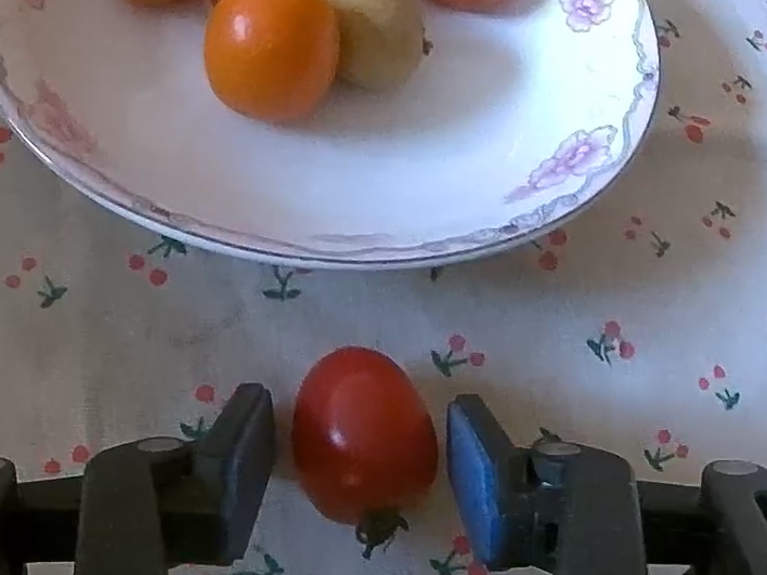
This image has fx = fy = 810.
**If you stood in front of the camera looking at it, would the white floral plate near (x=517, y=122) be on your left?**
yes

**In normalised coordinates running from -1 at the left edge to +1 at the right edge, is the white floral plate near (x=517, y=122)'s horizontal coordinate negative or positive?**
positive

